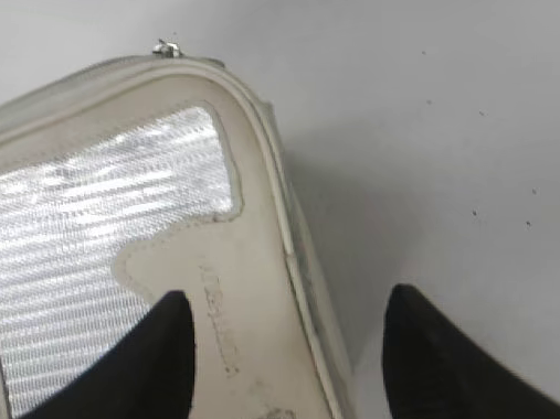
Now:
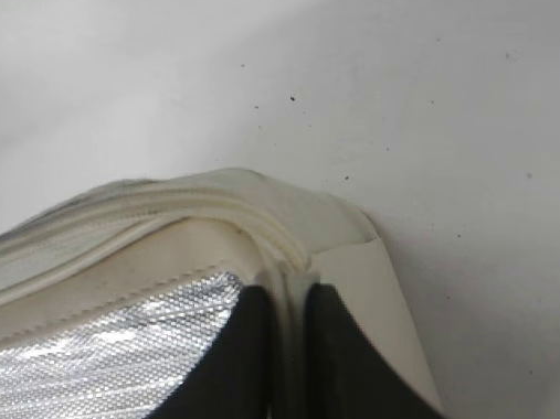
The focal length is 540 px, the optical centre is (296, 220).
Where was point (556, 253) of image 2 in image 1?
[410, 178]
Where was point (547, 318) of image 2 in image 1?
[404, 222]
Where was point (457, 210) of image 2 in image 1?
[347, 149]
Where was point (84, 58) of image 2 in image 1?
[55, 24]
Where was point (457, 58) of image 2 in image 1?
[349, 45]
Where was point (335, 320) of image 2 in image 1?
on the gripper
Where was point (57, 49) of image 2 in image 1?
[31, 14]
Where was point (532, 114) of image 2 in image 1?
[397, 85]
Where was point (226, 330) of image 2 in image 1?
on the gripper
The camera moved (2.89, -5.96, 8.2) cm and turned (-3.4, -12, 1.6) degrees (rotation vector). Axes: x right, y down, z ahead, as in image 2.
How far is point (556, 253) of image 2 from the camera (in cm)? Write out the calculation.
Match in image 1: (410, 178)
Lens distortion: small
Corrected for the turn = (410, 178) rotated by (3.4, 12, -1.6) degrees = (535, 136)
Disparity in y = 136 - 253 = -117 px
Pixels from centre = 136 - 220 = -84 px
Depth = (focal length * move down - pixels from centre * move ahead) / disparity = (540 * (-5.96) - (-84) * 8.2) / (-117) = (-3218.4 - (-688.8)) / (-117) = -2529.6 / (-117) = 21.6 cm
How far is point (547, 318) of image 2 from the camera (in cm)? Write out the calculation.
Match in image 1: (404, 222)
Lens distortion: small
Corrected for the turn = (404, 222) rotated by (3.4, 12, -1.6) degrees = (529, 184)
Disparity in y = 184 - 318 = -134 px
Pixels from centre = 184 - 220 = -36 px
Depth = (focal length * move down - pixels from centre * move ahead) / disparity = (540 * (-5.96) - (-36) * 8.2) / (-134) = (-3218.4 - (-295.2)) / (-134) = -2923.2 / (-134) = 21.8 cm
